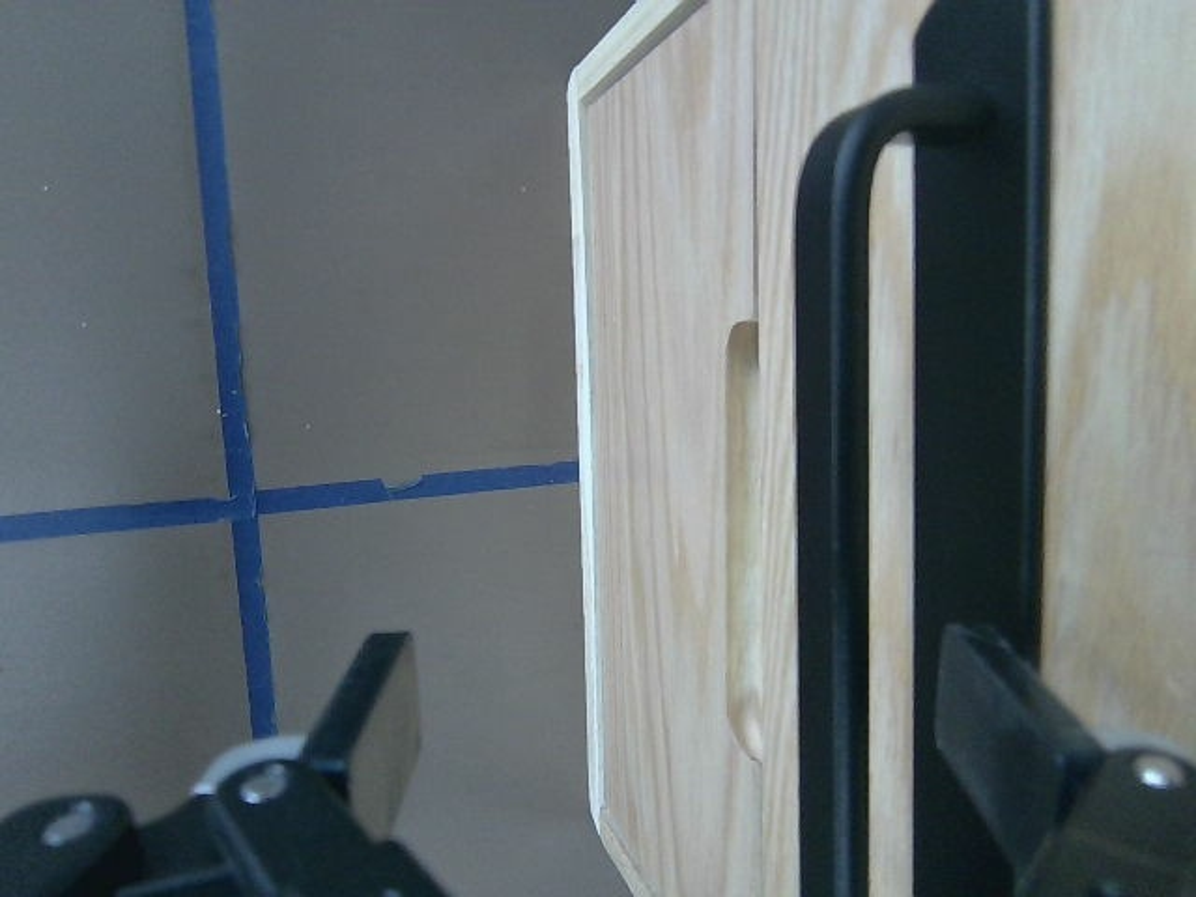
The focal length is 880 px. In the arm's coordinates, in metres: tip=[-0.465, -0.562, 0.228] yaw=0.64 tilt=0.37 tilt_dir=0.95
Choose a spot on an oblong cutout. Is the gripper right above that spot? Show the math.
Oblong cutout: pixel (742, 542)
Going straight down, the gripper lands at: (472, 492)
Error right in the picture ~ 0.053 m
Error up in the picture ~ 0.001 m
Picture right, in the arm's axes = (cos(yaw), sin(yaw)) = (cos(0.64), sin(0.64)) = (0.802, 0.597)
Picture up, in the arm's axes = (-sin(yaw), cos(yaw)) = (-0.597, 0.802)
Move = error right * picture right + error up * picture up = 0.053 * (0.802, 0.597) + 0.001 * (-0.597, 0.802) = (0.042, 0.032) m
New position = tip + move = (-0.465, -0.562) + (0.042, 0.032) = (-0.423, -0.530) m
Length of the move = sqrt(0.042**2 + 0.032**2) = 0.053 m
Lined up (within 0.02 m)? 0.053 >= 0.02, so no
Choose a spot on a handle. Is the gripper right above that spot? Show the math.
Handle: pixel (832, 561)
Going straight down, the gripper lands at: (472, 492)
Error right in the picture ~ 0.015 m
Error up in the picture ~ 0.022 m (measured in the arm's xy plane; from this camera angle, the point appears below the landing spot)
Picture right, in the arm's axes = (cos(yaw), sin(yaw)) = (cos(0.64), sin(0.64)) = (0.802, 0.597)
Picture up, in the arm's axes = (-sin(yaw), cos(yaw)) = (-0.597, 0.802)
Move = error right * picture right + error up * picture up = 0.015 * (0.802, 0.597) + 0.022 * (-0.597, 0.802) = (-0.001, 0.027) m
New position = tip + move = (-0.465, -0.562) + (-0.001, 0.027) = (-0.466, -0.535) m
Length of the move = sqrt((-0.001)**2 + 0.027**2) = 0.027 m
Lined up (within 0.02 m)? 0.027 >= 0.02, so no
